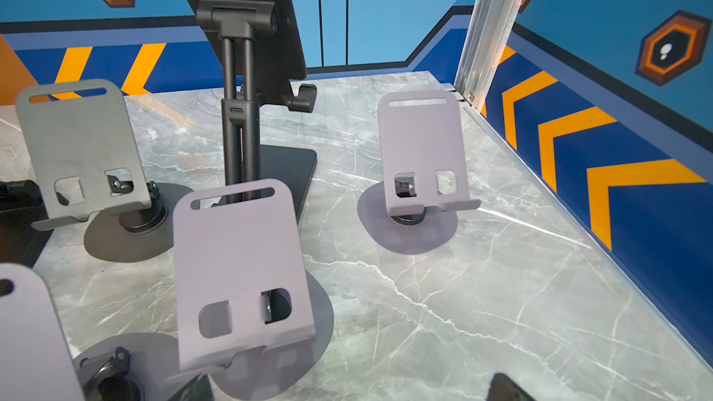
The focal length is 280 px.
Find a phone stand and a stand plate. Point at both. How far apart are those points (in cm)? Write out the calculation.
Phone stand: at (407, 208), depth ≈ 19.1 cm
Stand plate: at (111, 244), depth ≈ 22.0 cm
Difference in the image plane ≈ 22.8 cm
Depth difference = 22.0 − 19.1 = 2.9 cm
Straight-line distance = √(difference in the image plane² + depth difference²) = √(22.8² + 2.9²) = 23.0 cm
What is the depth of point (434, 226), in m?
0.237
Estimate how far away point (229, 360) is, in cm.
11.7
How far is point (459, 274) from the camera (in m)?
0.210
